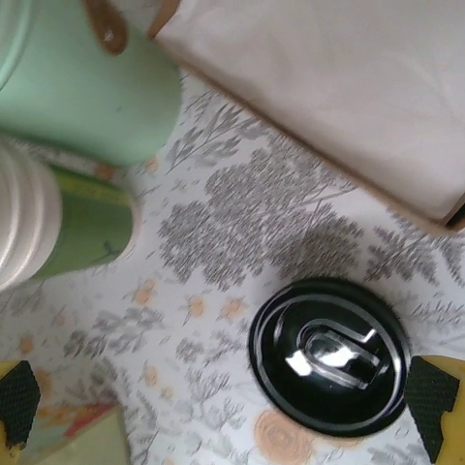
Is the right half of the image free of the green holder cup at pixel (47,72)?
yes
As seen from the camera, a string stretched from the gripper to the green holder cup would run in which direction, left or right?
left
